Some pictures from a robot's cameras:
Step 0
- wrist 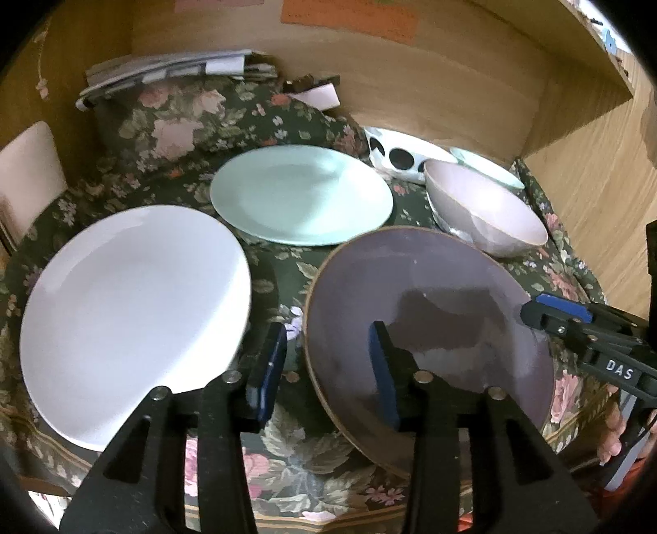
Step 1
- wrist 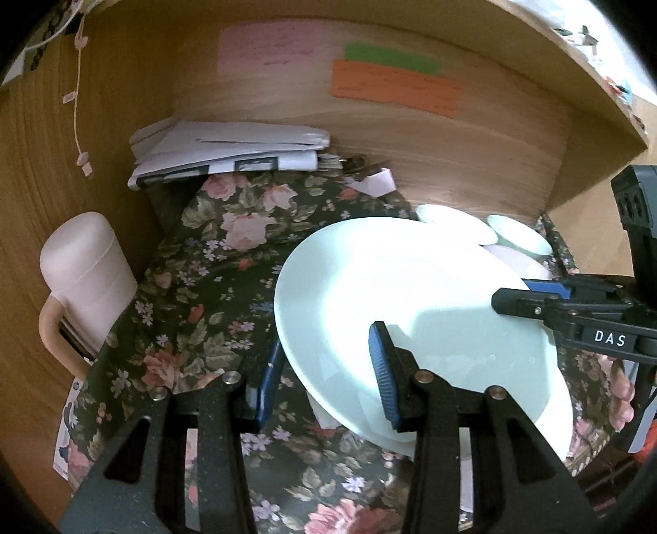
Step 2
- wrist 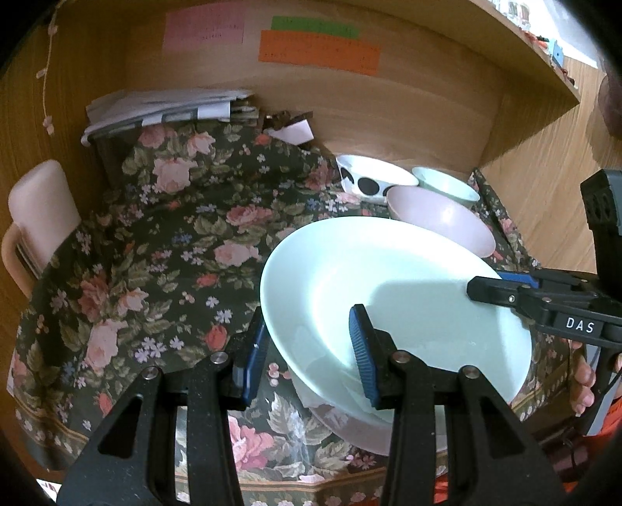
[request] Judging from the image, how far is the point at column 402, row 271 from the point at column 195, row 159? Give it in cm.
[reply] About 26.6 cm
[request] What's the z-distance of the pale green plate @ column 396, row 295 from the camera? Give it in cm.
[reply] About 15.0 cm
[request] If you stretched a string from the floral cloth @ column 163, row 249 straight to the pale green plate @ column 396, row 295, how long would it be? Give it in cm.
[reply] About 24.0 cm
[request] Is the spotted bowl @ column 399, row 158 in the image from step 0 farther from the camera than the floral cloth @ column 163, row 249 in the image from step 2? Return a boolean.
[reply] True
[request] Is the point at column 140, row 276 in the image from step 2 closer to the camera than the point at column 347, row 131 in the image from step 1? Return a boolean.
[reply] True
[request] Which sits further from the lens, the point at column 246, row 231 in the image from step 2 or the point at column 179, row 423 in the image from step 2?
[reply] The point at column 246, row 231 in the image from step 2
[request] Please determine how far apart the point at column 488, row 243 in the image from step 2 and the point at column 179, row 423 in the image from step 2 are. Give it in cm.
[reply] About 36.5 cm
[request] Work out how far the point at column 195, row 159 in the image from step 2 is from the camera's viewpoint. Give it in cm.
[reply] About 26.0 cm
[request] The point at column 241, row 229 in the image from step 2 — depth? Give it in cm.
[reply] About 27.7 cm
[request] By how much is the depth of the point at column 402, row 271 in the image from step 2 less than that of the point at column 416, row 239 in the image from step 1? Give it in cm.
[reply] 3.0 cm
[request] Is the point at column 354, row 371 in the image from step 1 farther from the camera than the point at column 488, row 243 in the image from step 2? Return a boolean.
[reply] False
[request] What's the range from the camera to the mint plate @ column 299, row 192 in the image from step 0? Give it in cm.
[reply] About 25.2 cm
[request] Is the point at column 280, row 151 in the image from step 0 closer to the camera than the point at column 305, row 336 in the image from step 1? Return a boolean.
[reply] False
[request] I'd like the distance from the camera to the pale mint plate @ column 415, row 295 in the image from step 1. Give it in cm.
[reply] About 15.8 cm
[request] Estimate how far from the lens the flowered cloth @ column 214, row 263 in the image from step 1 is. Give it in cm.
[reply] About 28.6 cm
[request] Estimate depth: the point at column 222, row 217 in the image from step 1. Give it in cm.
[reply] About 25.6 cm
